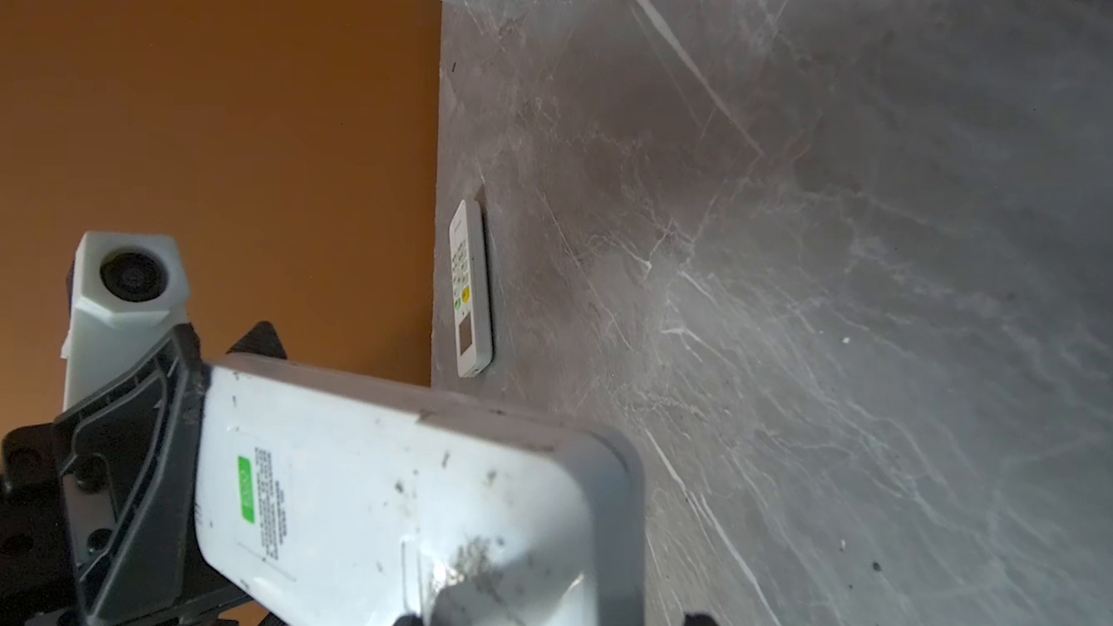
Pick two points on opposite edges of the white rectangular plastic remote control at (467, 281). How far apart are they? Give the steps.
Actual size ≈ 13.5 cm
Endpoints: (461, 202), (476, 373)
Apparent size = √((476 - 461)² + (373 - 202)²) = 172 px
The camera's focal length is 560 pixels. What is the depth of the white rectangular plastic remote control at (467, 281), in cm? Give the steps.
Depth = focal length · actual size / apparent size = 560 · 13.5 / 172 = 44.0 cm
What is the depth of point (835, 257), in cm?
15.8
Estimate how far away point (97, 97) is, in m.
0.529
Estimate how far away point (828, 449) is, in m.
0.158
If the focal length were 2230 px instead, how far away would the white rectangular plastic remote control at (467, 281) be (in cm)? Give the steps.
Depth = focal length · actual size / apparent size = 2230 · 13.5 / 172 = 175.0 cm
